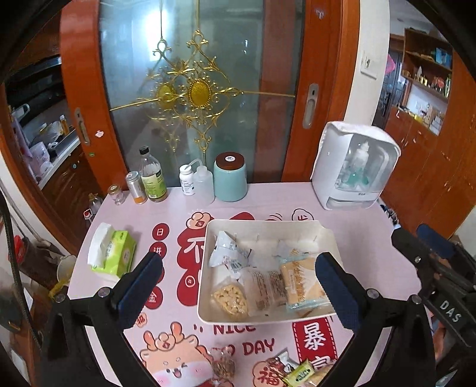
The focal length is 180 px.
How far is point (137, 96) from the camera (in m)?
0.435
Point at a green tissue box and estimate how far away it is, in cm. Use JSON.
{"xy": [121, 247], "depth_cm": 39.1}
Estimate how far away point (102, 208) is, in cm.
56.4
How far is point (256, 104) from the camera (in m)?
0.512
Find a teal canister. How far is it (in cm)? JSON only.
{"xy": [228, 167], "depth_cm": 52.6}
